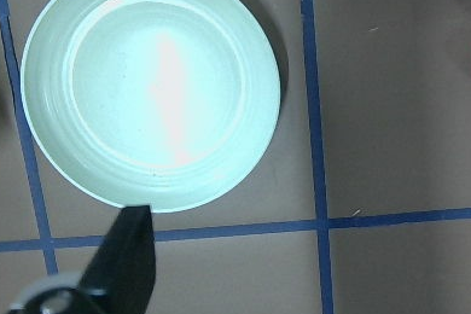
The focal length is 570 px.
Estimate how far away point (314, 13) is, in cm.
43.9
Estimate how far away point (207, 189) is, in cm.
45.4
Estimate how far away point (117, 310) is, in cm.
11.3
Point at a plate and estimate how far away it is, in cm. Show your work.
Location: (152, 75)
Edge pixels: (22, 67), (279, 104)
Span in pixels = sqrt((279 - 22)^2 + (104 - 67)^2) = 260 px
Real span ≈ 19.7 cm
Distance from the camera = focal length * real span / span in pixels = 570 * 19.7 / 260 = 43.2 cm
